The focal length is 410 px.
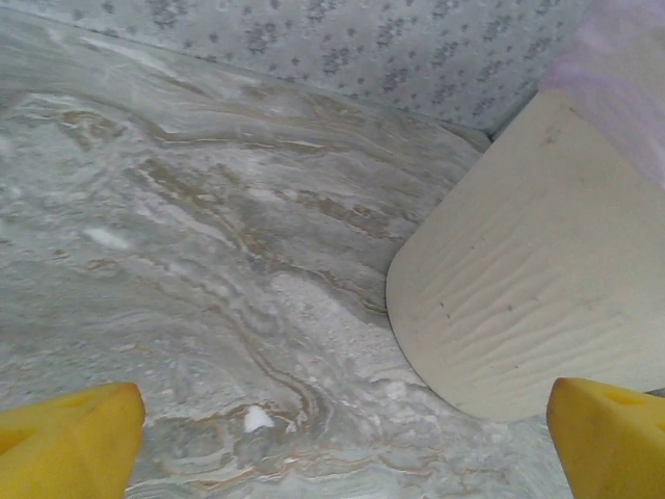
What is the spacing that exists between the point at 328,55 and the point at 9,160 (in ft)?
1.37

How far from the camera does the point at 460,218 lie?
317 mm

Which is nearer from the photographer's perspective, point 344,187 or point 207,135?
point 207,135

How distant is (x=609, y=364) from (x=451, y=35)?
21.24 inches

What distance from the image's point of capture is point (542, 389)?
30.6cm

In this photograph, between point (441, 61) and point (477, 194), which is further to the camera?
point (441, 61)

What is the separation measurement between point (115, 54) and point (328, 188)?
268mm

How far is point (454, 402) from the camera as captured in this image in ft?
1.24

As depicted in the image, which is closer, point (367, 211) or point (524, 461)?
point (524, 461)

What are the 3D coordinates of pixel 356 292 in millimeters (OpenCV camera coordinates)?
(19, 42, 409)

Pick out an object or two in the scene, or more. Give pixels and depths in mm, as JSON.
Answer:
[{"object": "bin wall", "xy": [531, 281], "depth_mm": 265}]

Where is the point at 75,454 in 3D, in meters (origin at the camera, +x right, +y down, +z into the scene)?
(-0.046, 0.036, 0.071)

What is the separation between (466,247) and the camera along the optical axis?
0.31 m

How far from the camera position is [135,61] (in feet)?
1.44

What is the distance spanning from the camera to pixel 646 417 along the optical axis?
70 millimetres

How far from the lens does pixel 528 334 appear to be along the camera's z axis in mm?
280

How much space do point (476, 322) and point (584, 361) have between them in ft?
0.24

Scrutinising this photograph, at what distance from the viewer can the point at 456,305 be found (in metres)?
0.33
